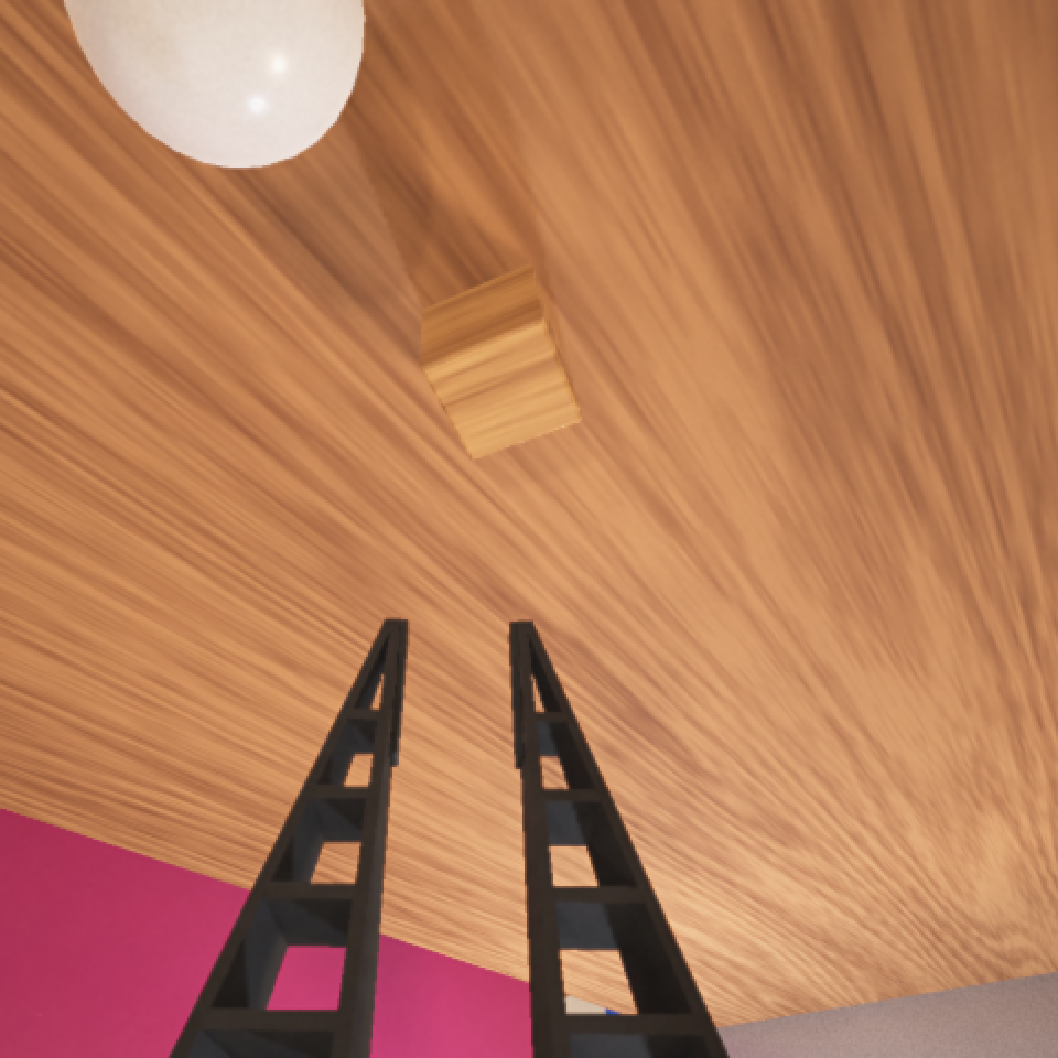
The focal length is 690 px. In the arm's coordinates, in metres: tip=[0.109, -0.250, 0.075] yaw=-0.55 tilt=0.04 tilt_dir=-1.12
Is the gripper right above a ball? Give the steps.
Ball: pixel (225, 71)
Going straight down, the gripper lands at: (451, 380)
Error right in the picture ≈ -0.029 m
Error up in the picture ≈ 0.069 m
Picture right, in the arm's axes = (cos(yaw), sin(yaw)) = (cos(-0.55), sin(-0.55)) = (0.853, -0.523)
Picture up, in the arm's axes = (-sin(yaw), cos(yaw)) = (0.523, 0.853)
Move = error right · picture right + error up · picture up = -0.029 · (0.853, -0.523) + 0.069 · (0.523, 0.853) = (0.011, 0.074) m
New position = tip + move = (0.109, -0.250) + (0.011, 0.074) = (0.120, -0.176) m
Distance to move = √(0.011² + 0.074²) = 0.075 m
Lined up (within 0.02 m)? 0.075 ≥ 0.02, so no
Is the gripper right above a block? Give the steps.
Block: pixel (499, 364)
Going straight down, the gripper lands at: (451, 380)
Error right in the picture ≈ 0.008 m
Error up in the picture ≈ 0.019 m
Picture right, in the arm's axes = (cos(yaw), sin(yaw)) = (cos(-0.55), sin(-0.55)) = (0.853, -0.523)
Picture up, in the arm's axes = (-sin(yaw), cos(yaw)) = (0.523, 0.853)
Move = error right · picture right + error up · picture up = 0.008 · (0.853, -0.523) + 0.019 · (0.523, 0.853) = (0.017, 0.012) m
New position = tip + move = (0.109, -0.250) + (0.017, 0.012) = (0.126, -0.238) m
Distance to move = √(0.017² + 0.012²) = 0.021 m
Lined up (within 0.02 m)? 0.021 ≥ 0.02, so no
